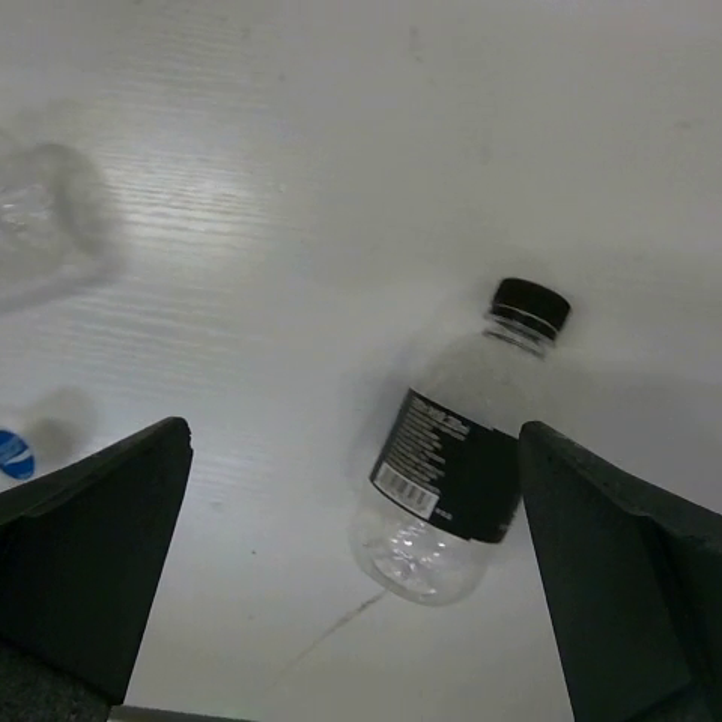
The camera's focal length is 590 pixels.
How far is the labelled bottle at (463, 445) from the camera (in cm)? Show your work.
True size ≈ 13.5 cm
Opposite edges: (397, 592), (538, 284)
Size in the image = sqrt((538 - 397)^2 + (592 - 284)^2) = 339 px
Depth = focal length * true size / size in the image = 590 * 13.5 / 339 = 23.5 cm
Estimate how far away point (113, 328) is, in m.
0.267
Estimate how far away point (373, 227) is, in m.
0.258
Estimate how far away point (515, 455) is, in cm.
22.2
